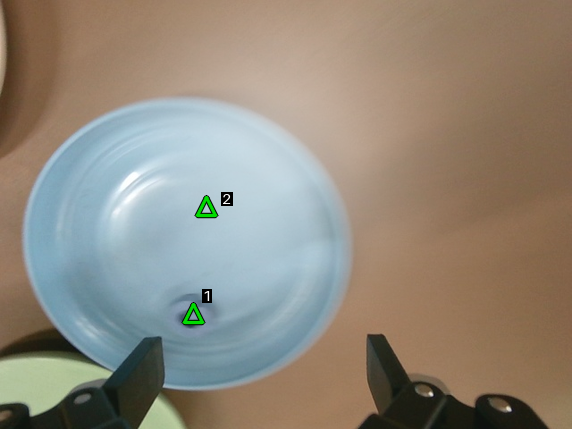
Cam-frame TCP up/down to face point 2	Up.
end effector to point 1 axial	82 mm.
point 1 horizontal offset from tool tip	56 mm left.
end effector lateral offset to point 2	42 mm left.
